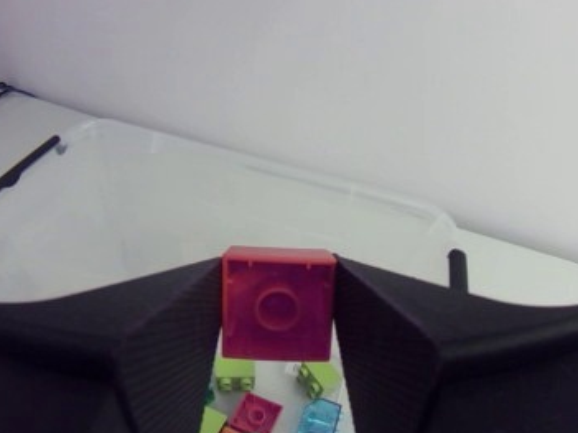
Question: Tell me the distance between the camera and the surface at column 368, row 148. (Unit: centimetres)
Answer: The depth of the surface at column 368, row 148 is 47.8 cm.

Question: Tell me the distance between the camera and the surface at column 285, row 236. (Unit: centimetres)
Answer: The depth of the surface at column 285, row 236 is 25.8 cm.

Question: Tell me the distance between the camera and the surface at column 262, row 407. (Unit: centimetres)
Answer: The depth of the surface at column 262, row 407 is 26.7 cm.

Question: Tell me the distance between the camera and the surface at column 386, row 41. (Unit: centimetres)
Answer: The depth of the surface at column 386, row 41 is 38.2 cm.

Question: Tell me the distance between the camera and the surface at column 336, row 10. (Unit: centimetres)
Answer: The depth of the surface at column 336, row 10 is 37.5 cm.

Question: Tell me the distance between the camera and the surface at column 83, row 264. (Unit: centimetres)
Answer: The depth of the surface at column 83, row 264 is 28.2 cm.

